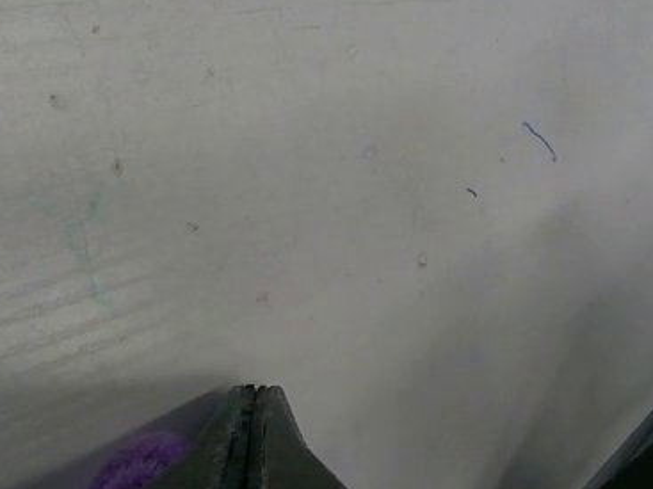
| nearest to cam (the spot at pixel 612,116|the spot at pixel 386,326) | The spot at pixel 386,326. |
| nearest to cam (the spot at pixel 429,278|the spot at pixel 182,235) | The spot at pixel 182,235. |
| nearest to cam (the spot at pixel 411,15|the spot at pixel 173,223) | The spot at pixel 173,223. |
| camera range to the spot at pixel 559,207 | 0.248 m. |
| Euclidean the spot at pixel 612,116–the spot at pixel 559,207 | 0.055 m. |
| point-to-point distance the spot at pixel 173,223–the spot at pixel 429,278 | 0.084 m. |
